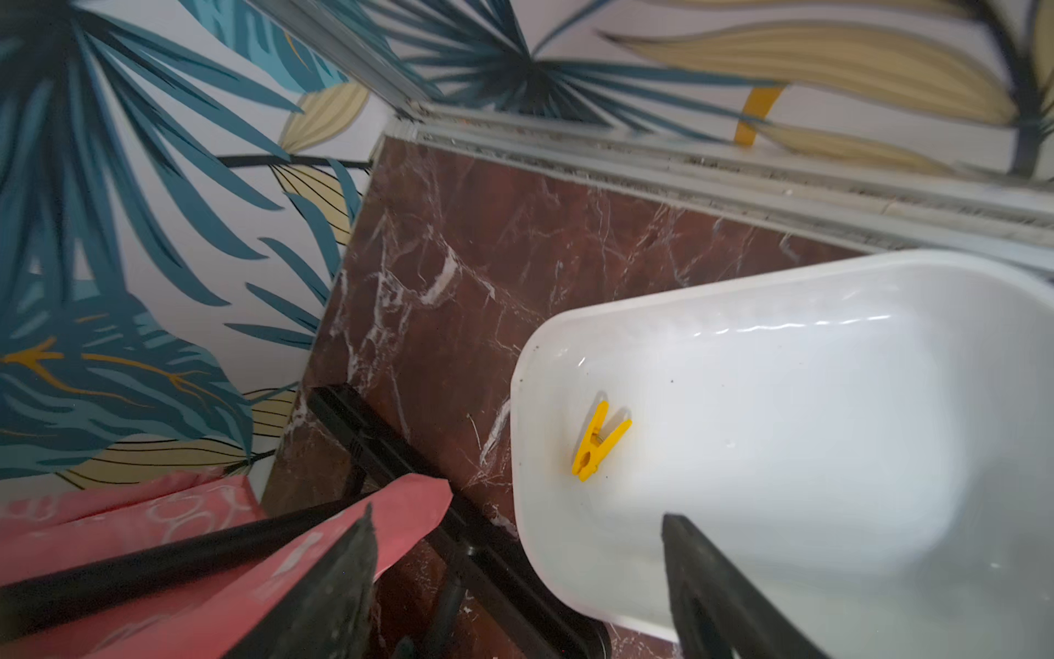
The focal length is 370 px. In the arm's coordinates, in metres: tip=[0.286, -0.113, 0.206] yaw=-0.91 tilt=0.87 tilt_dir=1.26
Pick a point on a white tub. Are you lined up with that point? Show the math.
White tub: pixel (827, 429)
Spot straight below the gripper: (675, 460)
Gap right in the image ≈ 0.082 m
Gap up in the image ≈ 0.021 m
Image right, in the arm's axes = (cos(yaw), sin(yaw)) = (cos(-0.91), sin(-0.91)) = (0.614, -0.790)
Image up, in the arm's axes = (-sin(yaw), cos(yaw)) = (0.790, 0.614)
Move = gap right · image right + gap up · image up = 0.082 · (0.614, -0.790) + 0.021 · (0.790, 0.614) = (0.067, -0.052) m
Goal = tip + move = (0.286, -0.113) + (0.067, -0.052) = (0.353, -0.165) m
Length of the move = √(0.067² + (-0.052)²) = 0.085 m
Lined up (within 0.02 m)? 0.085 ≥ 0.02, so no
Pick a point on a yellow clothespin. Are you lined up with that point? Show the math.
Yellow clothespin: pixel (598, 447)
Spot straight below the gripper: (675, 460)
Gap right in the image ≈ -0.049 m
Gap up in the image ≈ 0.005 m
Image right, in the arm's axes = (cos(yaw), sin(yaw)) = (cos(-0.91), sin(-0.91)) = (0.614, -0.790)
Image up, in the arm's axes = (-sin(yaw), cos(yaw)) = (0.790, 0.614)
Move = gap right · image right + gap up · image up = -0.049 · (0.614, -0.790) + 0.005 · (0.790, 0.614) = (-0.026, 0.042) m
Goal = tip + move = (0.286, -0.113) + (-0.026, 0.042) = (0.260, -0.071) m
Length of the move = √((-0.026)² + 0.042²) = 0.049 m
Lined up (within 0.02 m)? 0.049 ≥ 0.02, so no
